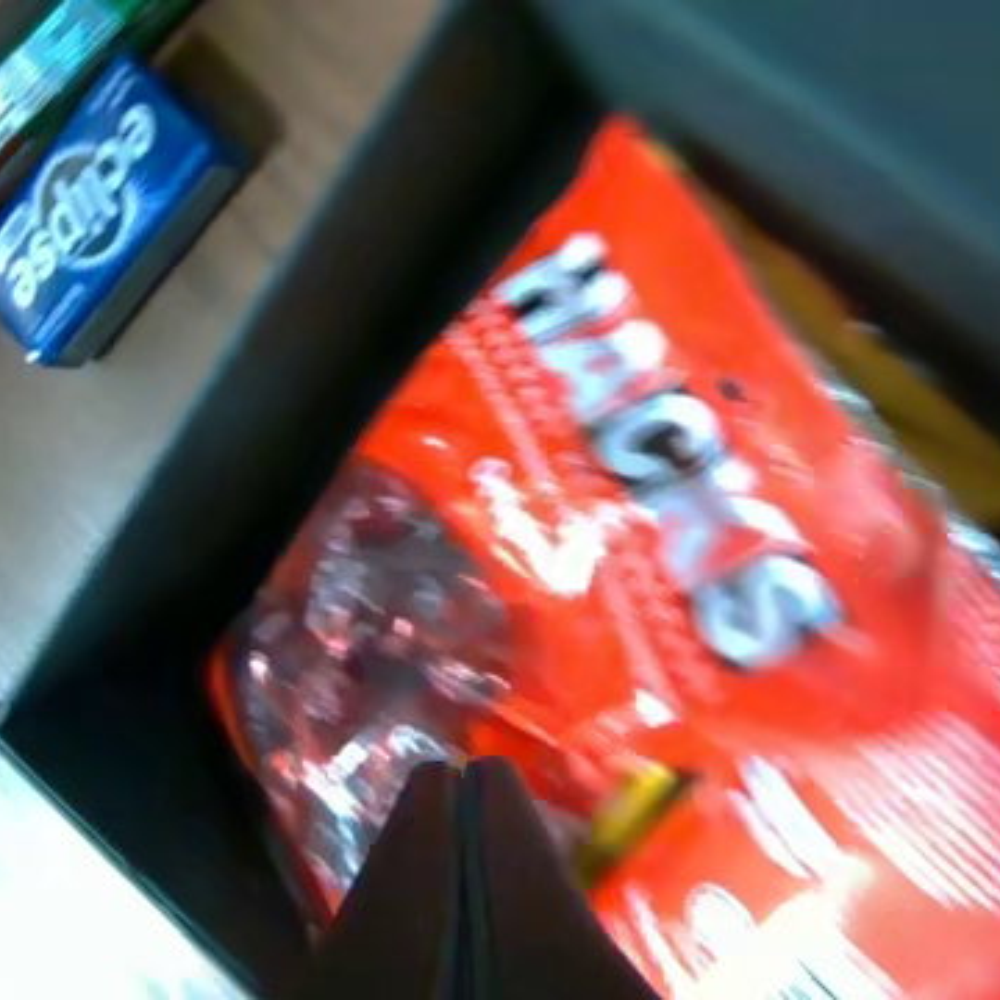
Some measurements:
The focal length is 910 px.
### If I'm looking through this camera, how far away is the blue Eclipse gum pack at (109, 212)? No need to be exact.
23cm

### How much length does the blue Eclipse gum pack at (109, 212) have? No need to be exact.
7cm

